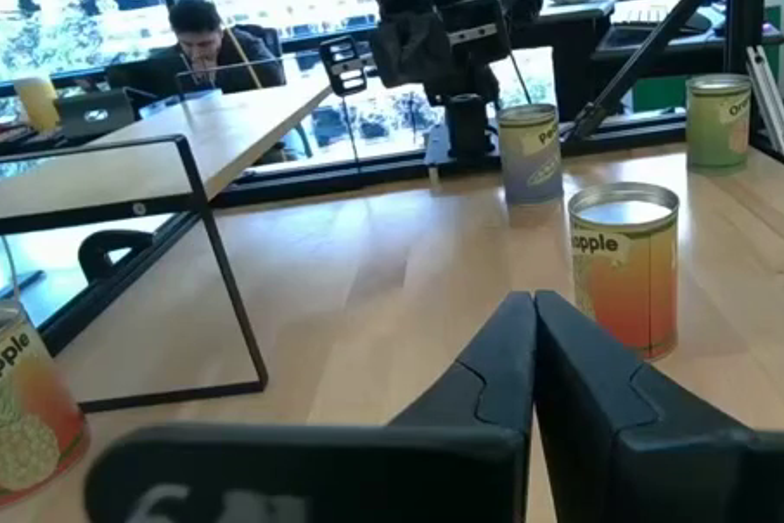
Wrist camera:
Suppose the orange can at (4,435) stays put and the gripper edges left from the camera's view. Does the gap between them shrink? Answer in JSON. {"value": "yes"}
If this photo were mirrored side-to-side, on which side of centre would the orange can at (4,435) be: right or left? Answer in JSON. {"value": "right"}
